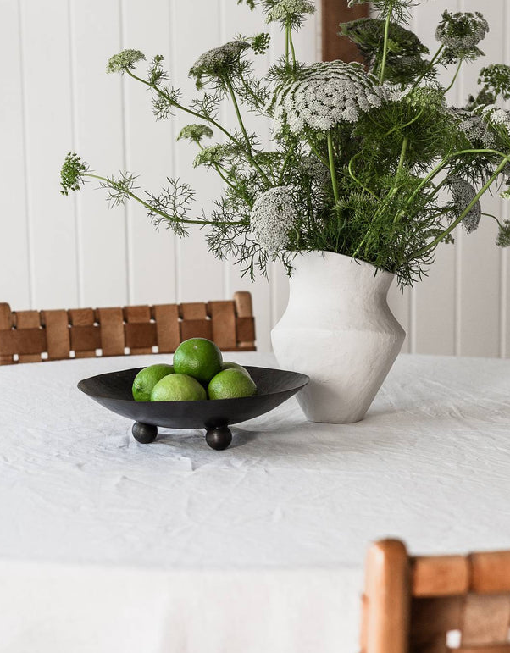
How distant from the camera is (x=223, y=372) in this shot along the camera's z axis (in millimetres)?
1093

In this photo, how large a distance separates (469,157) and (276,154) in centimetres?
28

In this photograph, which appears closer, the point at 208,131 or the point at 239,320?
the point at 208,131

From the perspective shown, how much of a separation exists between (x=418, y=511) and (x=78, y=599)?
1.11 feet

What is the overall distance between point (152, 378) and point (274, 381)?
0.20 metres

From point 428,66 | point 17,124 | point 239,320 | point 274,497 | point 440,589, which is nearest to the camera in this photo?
point 440,589

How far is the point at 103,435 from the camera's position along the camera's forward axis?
116 centimetres

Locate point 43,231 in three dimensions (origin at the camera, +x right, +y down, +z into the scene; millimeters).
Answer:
(-696, -312, 2753)

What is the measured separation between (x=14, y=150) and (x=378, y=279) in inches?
72.4

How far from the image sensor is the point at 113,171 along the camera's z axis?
2757mm

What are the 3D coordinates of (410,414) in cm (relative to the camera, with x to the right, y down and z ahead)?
(24, 14, 130)

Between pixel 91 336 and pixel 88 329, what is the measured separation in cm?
2

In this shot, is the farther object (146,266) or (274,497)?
(146,266)

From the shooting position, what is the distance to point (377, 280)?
1.24 meters

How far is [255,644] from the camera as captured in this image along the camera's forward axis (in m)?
0.67

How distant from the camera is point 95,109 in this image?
2.73m

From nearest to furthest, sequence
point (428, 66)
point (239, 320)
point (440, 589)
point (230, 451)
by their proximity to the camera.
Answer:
1. point (440, 589)
2. point (230, 451)
3. point (428, 66)
4. point (239, 320)

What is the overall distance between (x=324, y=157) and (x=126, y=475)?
21.4 inches

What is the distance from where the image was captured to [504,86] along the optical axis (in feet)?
4.38

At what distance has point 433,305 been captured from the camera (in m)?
2.90

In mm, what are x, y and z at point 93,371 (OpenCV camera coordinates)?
(-320, 89, 1654)

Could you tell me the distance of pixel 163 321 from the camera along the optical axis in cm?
207

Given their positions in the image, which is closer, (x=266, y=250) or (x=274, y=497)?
(x=274, y=497)
